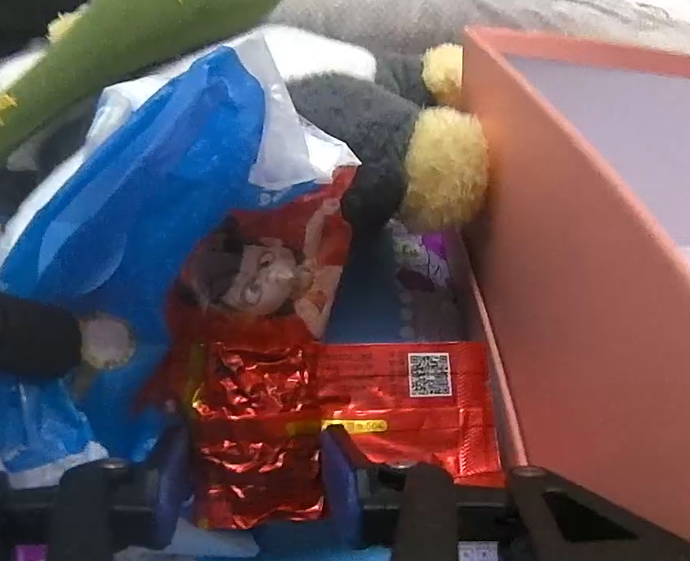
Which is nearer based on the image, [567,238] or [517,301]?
[567,238]

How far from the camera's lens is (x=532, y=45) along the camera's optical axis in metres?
0.252

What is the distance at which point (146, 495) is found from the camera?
8.7 cm

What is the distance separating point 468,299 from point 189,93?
15.5 cm

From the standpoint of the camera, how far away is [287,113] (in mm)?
164

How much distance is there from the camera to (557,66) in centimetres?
25.7

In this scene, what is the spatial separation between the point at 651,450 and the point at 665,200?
0.825ft

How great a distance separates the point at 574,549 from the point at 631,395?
0.051m

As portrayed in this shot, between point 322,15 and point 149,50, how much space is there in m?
0.260

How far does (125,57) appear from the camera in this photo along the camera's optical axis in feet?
0.814

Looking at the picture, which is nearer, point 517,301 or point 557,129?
point 557,129

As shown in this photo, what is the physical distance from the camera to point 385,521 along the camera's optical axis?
9.0cm

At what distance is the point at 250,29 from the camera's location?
0.273 m

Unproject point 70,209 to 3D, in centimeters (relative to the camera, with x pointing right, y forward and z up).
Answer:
(-6.1, 12.1, 1.7)

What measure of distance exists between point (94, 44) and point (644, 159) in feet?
0.942

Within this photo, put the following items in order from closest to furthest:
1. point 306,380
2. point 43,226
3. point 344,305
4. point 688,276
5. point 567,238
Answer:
1. point 688,276
2. point 43,226
3. point 567,238
4. point 306,380
5. point 344,305

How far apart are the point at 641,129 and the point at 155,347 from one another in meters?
0.264

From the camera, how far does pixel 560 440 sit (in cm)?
14.1

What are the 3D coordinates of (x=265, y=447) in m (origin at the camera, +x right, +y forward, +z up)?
(-0.018, 0.135, -0.040)

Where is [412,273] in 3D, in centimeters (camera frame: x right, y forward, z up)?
(3.3, 28.6, 0.3)

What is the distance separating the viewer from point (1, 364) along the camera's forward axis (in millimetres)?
111

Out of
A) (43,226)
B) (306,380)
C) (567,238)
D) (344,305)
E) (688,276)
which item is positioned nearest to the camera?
(688,276)

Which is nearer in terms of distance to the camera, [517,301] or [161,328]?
[161,328]
